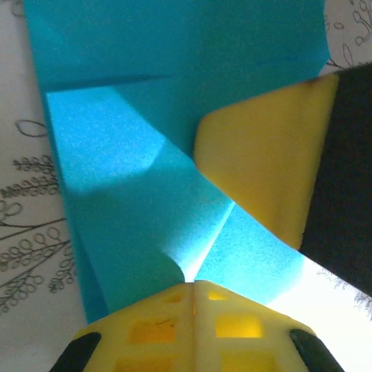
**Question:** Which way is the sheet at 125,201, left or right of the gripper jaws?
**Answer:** Should be left.

